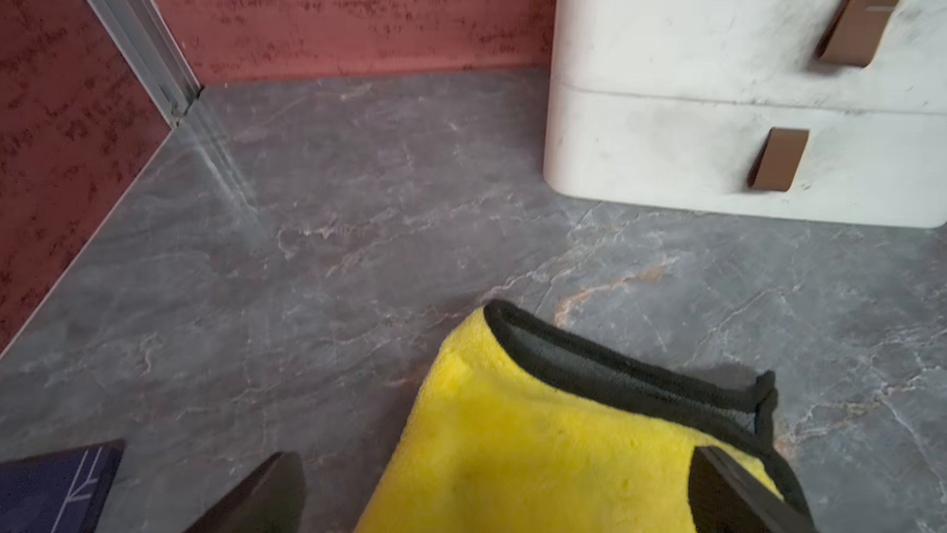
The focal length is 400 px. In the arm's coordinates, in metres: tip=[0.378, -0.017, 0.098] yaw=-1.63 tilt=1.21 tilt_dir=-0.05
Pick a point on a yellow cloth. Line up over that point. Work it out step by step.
Yellow cloth: pixel (516, 475)
Going straight down, the gripper lands at: (498, 524)
Gap right in the picture ≈ 0.007 m
Gap up in the picture ≈ 0.015 m
Picture right, in the arm's axes = (cos(yaw), sin(yaw)) = (cos(-1.63), sin(-1.63)) = (-0.059, -0.998)
Picture up, in the arm's axes = (-sin(yaw), cos(yaw)) = (0.998, -0.059)
Move = gap right × picture right + gap up × picture up = 0.007 × (-0.059, -0.998) + 0.015 × (0.998, -0.059) = (0.015, -0.008) m
Goal = tip + move = (0.378, -0.017) + (0.015, -0.008) = (0.393, -0.025) m
Length of the move = √(0.015² + (-0.008)²) = 0.017 m
Lined up already (within 0.02 m)? 0.017 < 0.02, so yes
